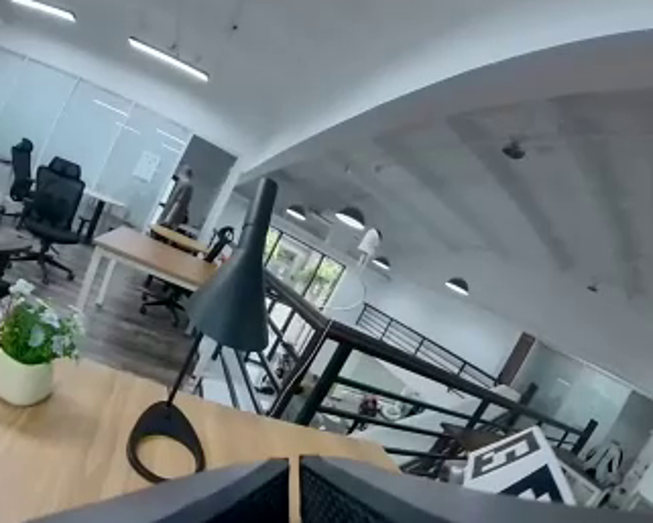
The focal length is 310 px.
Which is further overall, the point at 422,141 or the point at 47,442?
the point at 422,141

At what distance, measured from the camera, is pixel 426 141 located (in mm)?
3915

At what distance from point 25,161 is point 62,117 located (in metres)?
1.331

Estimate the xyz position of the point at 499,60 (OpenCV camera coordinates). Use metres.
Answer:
(0.636, -0.742, 0.980)

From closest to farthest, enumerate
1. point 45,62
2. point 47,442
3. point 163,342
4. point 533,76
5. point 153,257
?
point 47,442, point 533,76, point 153,257, point 163,342, point 45,62

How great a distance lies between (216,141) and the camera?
489.0 cm

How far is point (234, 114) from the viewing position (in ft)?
15.978

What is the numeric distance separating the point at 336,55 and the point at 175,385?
3.973m

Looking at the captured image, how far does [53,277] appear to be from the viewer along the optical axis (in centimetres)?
227.5

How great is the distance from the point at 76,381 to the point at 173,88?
5.413 metres

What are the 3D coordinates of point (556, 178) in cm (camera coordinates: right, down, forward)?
(257.0, -98.2, 307.4)

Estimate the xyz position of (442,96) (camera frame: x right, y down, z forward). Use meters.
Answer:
(0.538, -0.763, 1.332)

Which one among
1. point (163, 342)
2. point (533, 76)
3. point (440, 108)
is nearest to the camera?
point (533, 76)

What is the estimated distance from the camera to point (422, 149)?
13.615 feet

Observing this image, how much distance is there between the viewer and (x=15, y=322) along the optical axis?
1.086ft

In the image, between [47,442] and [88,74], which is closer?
[47,442]

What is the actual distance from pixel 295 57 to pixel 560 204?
3.794m

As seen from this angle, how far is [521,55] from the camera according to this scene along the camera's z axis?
89.6 centimetres

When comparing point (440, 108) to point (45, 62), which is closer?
point (440, 108)

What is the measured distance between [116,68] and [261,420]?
5.795m

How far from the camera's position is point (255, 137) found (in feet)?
16.724

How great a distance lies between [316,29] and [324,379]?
3.638 m

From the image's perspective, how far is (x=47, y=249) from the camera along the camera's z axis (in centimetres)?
217.7
